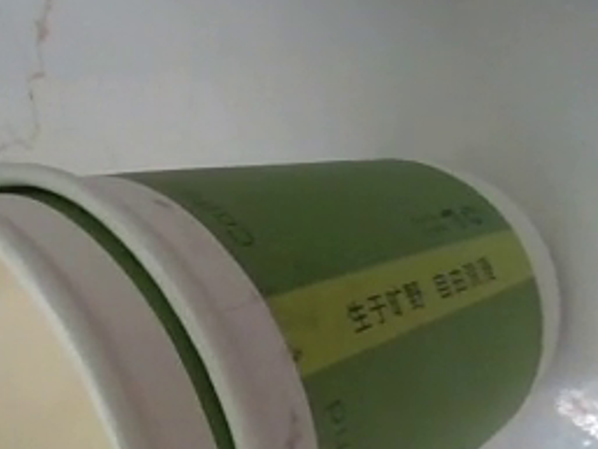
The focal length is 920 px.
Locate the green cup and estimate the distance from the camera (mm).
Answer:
[387, 340], 140 mm

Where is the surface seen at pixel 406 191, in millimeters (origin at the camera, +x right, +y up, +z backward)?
(19, 6, -177)

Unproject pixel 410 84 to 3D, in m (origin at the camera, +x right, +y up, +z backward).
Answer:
(0.026, 0.033, -0.227)

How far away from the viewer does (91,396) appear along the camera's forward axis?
96mm

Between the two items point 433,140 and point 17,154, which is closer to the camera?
point 433,140

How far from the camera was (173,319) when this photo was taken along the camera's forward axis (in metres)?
0.108

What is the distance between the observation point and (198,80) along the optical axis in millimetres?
272

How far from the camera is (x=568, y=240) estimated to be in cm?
20.7

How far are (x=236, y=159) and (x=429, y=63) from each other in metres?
0.067

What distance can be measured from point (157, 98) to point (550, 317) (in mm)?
142

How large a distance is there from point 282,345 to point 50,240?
0.032 meters

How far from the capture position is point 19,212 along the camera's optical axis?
113 millimetres

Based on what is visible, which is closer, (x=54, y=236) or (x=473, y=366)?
(x=54, y=236)

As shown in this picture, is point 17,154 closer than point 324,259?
No

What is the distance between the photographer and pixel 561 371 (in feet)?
0.693

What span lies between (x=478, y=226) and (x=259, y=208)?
2.42 inches

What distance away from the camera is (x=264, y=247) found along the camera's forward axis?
13.0cm

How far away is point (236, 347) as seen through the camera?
11.0 cm
